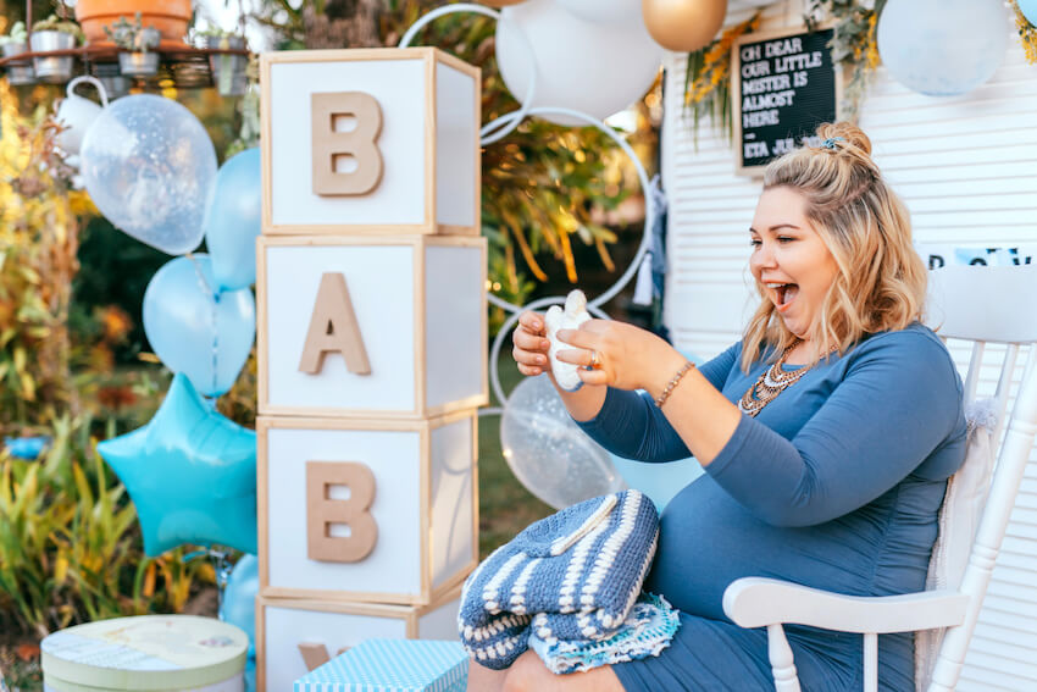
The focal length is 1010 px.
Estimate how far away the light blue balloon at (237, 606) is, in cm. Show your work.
Endpoints: (255, 555), (249, 658)
Physical size ≈ 30.6 cm
Size in pixels = √((255 - 249)² + (658 - 555)²) = 103 px
Depth = focal length · physical size / size in pixels = 1010 · 30.6 / 103 = 300.1 cm
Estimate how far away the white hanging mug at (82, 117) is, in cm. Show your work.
Endpoints: (98, 79), (58, 147)
Physical size ≈ 26.0 cm
Size in pixels = √((98 - 58)² + (147 - 79)²) = 79 px
Depth = focal length · physical size / size in pixels = 1010 · 26.0 / 79 = 332.4 cm
